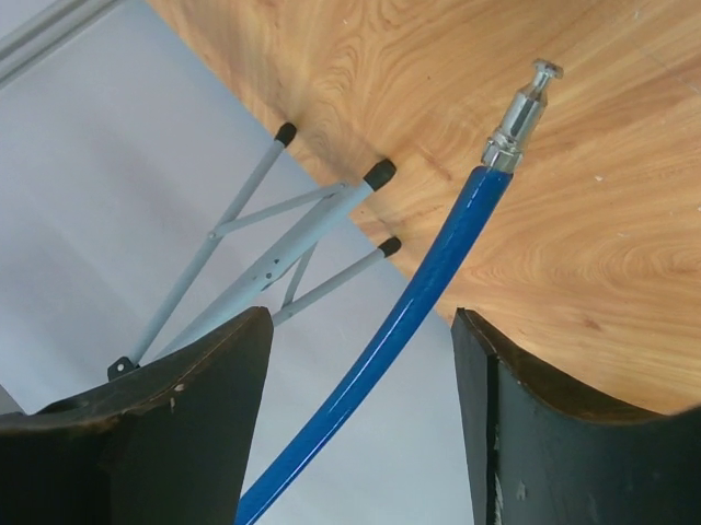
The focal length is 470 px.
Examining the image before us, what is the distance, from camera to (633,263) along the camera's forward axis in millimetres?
256

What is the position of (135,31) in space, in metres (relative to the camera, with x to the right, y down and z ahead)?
(-0.297, -0.321, 0.660)

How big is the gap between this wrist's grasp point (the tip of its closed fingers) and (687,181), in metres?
0.155

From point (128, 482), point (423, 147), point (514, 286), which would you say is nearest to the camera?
point (128, 482)

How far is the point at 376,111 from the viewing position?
0.358m

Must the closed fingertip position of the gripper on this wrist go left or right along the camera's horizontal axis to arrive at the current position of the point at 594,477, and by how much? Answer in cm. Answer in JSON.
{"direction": "right", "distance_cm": 2.6}

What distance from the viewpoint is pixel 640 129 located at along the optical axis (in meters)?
0.189

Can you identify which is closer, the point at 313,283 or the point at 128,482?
the point at 128,482

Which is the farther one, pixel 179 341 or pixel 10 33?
pixel 10 33

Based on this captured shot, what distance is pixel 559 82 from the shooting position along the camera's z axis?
0.203 m

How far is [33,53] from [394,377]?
0.674 meters

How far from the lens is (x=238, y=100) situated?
2.235 feet

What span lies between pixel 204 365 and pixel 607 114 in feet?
0.631

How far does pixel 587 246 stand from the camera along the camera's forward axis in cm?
28.0

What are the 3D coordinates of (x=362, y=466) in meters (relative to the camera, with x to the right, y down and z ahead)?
(0.019, 0.315, 0.724)

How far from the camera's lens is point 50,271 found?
0.641 metres

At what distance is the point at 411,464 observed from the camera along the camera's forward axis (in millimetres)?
743

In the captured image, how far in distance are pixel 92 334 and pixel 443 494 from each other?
0.580 meters

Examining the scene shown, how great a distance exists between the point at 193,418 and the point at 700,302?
0.261 m

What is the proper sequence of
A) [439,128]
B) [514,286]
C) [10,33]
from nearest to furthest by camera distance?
1. [439,128]
2. [514,286]
3. [10,33]

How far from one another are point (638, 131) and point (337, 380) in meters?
0.591

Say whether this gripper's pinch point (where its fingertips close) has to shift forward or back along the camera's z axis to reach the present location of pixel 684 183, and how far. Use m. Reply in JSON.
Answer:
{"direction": "forward", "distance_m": 0.042}

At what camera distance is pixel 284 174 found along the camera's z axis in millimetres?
699

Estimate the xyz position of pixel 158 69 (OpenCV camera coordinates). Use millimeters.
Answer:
(-268, -270, 666)

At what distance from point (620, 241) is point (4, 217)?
71.1cm

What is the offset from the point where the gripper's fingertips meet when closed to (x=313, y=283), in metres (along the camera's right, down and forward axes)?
(-0.055, 0.015, 0.555)

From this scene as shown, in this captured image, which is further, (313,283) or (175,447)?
(313,283)
